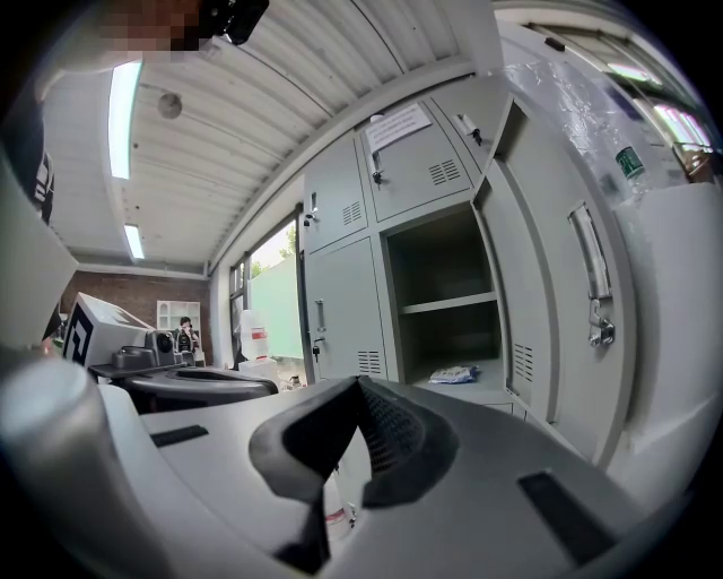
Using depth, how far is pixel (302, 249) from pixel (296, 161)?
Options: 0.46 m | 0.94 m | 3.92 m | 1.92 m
0.94 m
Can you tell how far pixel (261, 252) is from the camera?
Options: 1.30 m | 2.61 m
2.61 m
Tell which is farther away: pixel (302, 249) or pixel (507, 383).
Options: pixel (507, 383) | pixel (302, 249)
pixel (302, 249)
